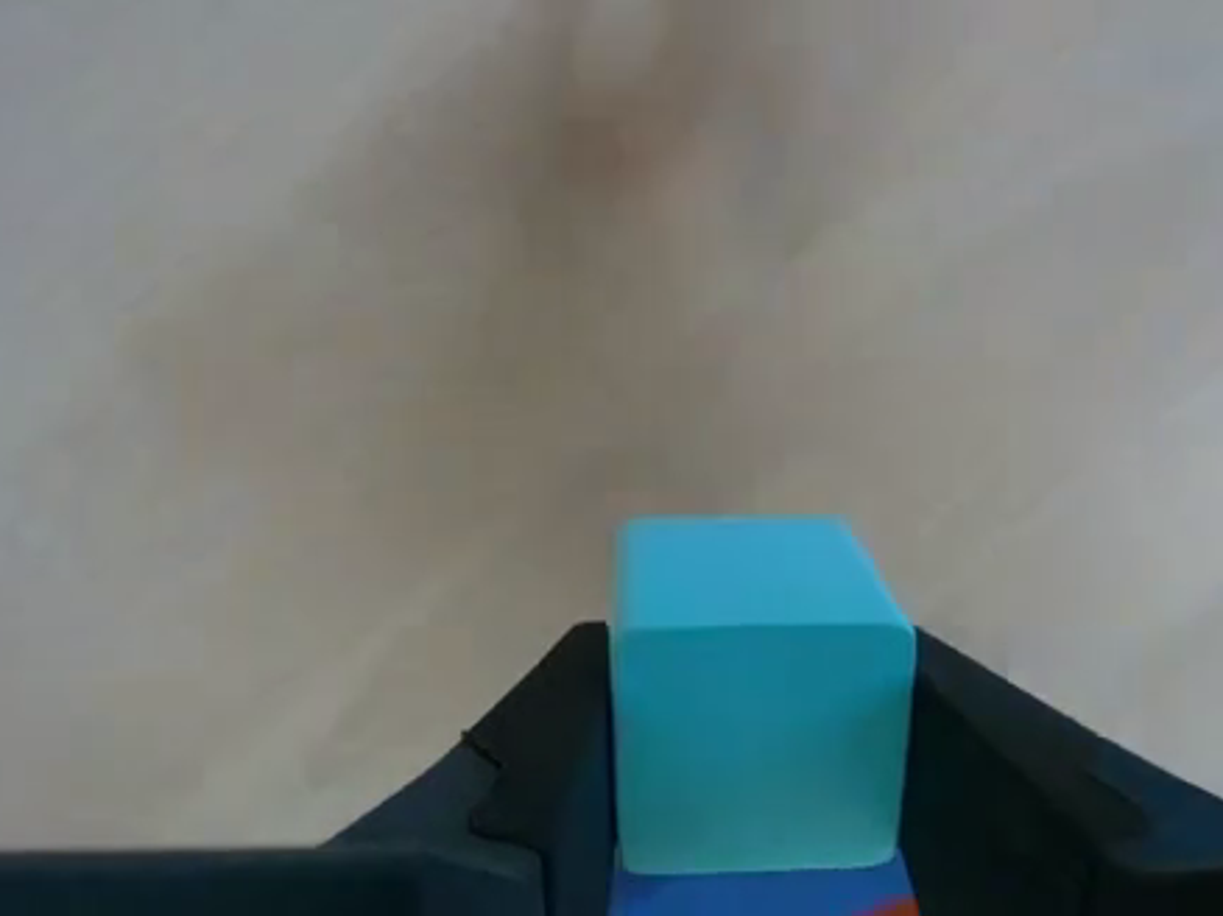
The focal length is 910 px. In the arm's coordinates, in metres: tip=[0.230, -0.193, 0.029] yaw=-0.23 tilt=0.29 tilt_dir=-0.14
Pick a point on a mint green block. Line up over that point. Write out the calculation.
Mint green block: at (755, 693)
Spot straight below the gripper: (742, 668)
Offset right in the image ≈ -0.007 m
Offset up in the image ≈ 0.008 m (measured parallel to the ground, though from here the point appears below the landing spot)
Image right, in the arm's axes = (cos(yaw), sin(yaw)) = (cos(-0.23), sin(-0.23)) = (0.974, -0.228)
Image up, in the arm's axes = (-sin(yaw), cos(yaw)) = (0.228, 0.974)
Move = offset right × image right + offset up × image up = -0.007 × (0.974, -0.228) + 0.008 × (0.228, 0.974) = (-0.005, 0.009) m
Goal = tip + move = (0.230, -0.193) + (-0.005, 0.009) = (0.225, -0.184) m
Distance to move = √((-0.005)² + 0.009²) = 0.010 m
Already lined up (within 0.02 m)? 0.010 < 0.02, so yes
